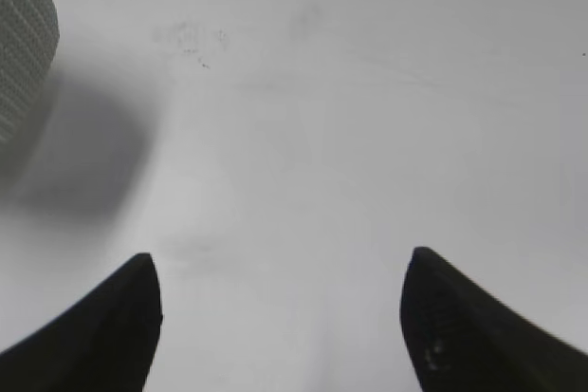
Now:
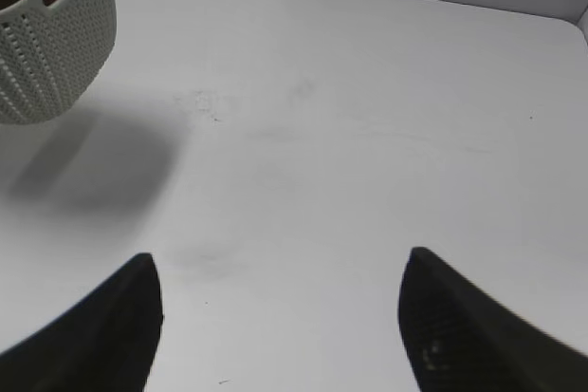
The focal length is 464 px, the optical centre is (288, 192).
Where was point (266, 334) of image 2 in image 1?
[258, 335]
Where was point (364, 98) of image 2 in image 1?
[381, 29]
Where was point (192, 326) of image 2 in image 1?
[187, 327]
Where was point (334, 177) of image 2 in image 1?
[336, 147]
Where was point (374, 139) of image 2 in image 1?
[386, 92]
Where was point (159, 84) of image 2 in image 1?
[135, 12]
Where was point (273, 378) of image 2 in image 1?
[264, 379]
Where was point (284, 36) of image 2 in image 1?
out of view
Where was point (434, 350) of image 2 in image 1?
on the gripper
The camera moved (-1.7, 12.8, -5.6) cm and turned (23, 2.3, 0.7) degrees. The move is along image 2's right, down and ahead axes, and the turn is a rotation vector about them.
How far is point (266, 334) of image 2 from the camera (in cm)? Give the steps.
Same point in image 1: (258, 335)
Lens distortion: small
With the camera's turn undone = (258, 335) rotated by (-23, -2.3, -0.7) degrees = (233, 585)
Shift in y = 585 - 334 = 251 px
Pixels from centre = 585 - 192 = 393 px
Depth = (focal length · move down - pixels from centre · move ahead) / shift = (464 · 12.8 - 393 · (-5.6)) / 251 = (5939.2 - (-2200.8)) / 251 = 8140 / 251 = 32.4 cm
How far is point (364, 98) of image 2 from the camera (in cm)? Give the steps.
Same point in image 1: (381, 29)
Lens distortion: small
With the camera's turn undone = (381, 29) rotated by (-23, -2.3, -0.7) degrees = (356, 221)
Shift in y = 221 - 98 = 123 px
Pixels from centre = 221 - 192 = 29 px
Depth = (focal length · move down - pixels from centre · move ahead) / shift = (464 · 12.8 - 29 · (-5.6)) / 123 = (5939.2 - (-162.4)) / 123 = 6101.6 / 123 = 49.6 cm
